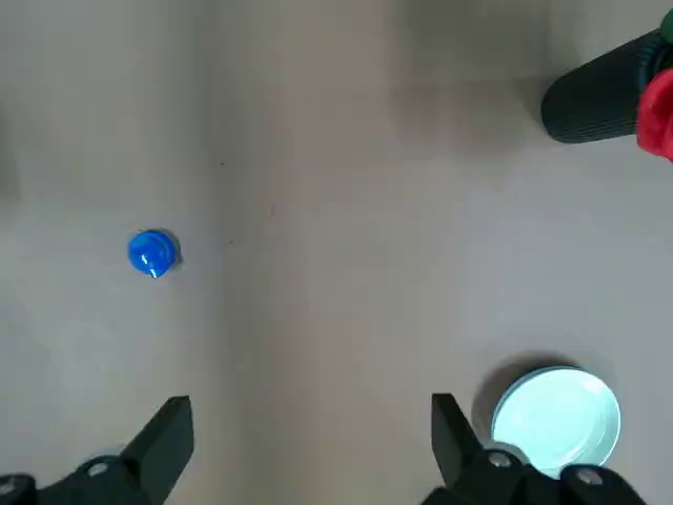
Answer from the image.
**Could you tell me whether the small blue cap at 153,249 would fit into a gap 30 mm wide?**
No.

